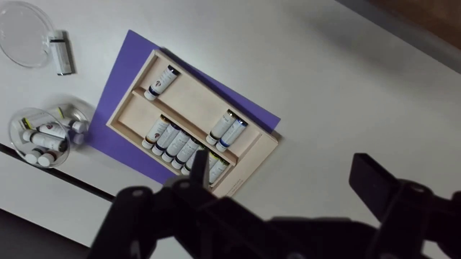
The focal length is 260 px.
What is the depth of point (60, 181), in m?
0.602
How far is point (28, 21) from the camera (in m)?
0.489
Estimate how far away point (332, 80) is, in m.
0.498
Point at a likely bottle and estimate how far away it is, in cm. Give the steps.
Pixel: (62, 58)
Edge pixels: (56, 30), (65, 74)
Size in pixels = sqrt((65 - 56)^2 + (74 - 30)^2) = 45 px
Physical size ≈ 7.9 cm
Distance from the camera = focal length * physical size / size in pixels = 260 * 7.9 / 45 = 45.6 cm
